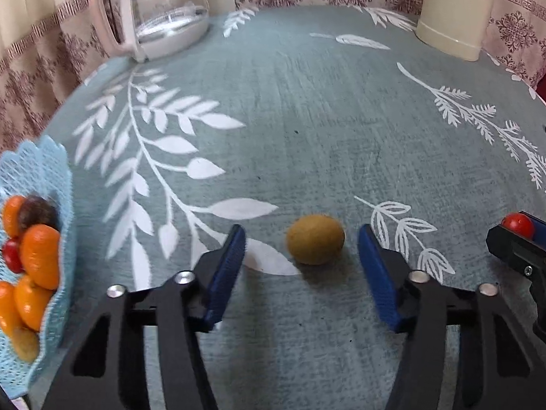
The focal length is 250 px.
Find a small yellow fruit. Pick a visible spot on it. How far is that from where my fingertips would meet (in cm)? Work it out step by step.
Where the fingertips would meet: pixel (299, 232), depth ≈ 13.1 cm
Small yellow fruit: pixel (316, 237), depth ≈ 11.2 cm
Forward = object depth − fingertip depth = 11.2 − 13.1 = -1.9 cm
Right of the fingertips ≈ 0.8 cm
Down from the fingertips ≈ -0.2 cm
Straight-line distance = √(forward² + right² + down²) = √((-1.9)² + 0.8² + (-0.2)²) = 2.1 cm
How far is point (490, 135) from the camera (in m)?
0.19
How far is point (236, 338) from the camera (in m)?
0.10
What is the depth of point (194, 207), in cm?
14.4
